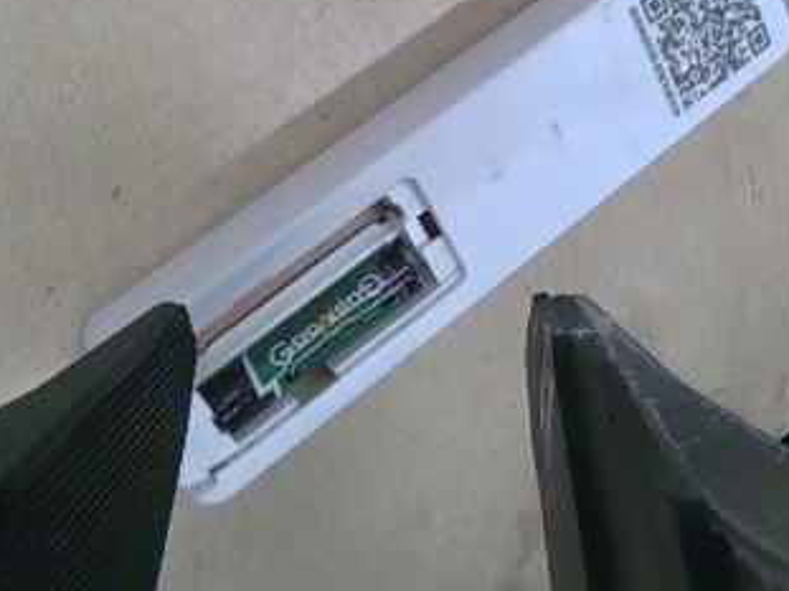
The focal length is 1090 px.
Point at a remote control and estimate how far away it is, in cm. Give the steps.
Pixel: (534, 112)
Edge pixels: (395, 103), (514, 270)
Size in pixels = √((514 - 395)² + (270 - 103)²) = 205 px
Actual size ≈ 3.8 cm
Depth = focal length × actual size / size in pixels = 1090 × 3.8 / 205 = 20.2 cm
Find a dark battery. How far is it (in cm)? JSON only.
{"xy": [318, 333], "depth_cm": 19.1}
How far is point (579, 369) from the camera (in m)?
0.12
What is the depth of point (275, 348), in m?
0.19
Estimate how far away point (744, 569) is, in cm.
6.7
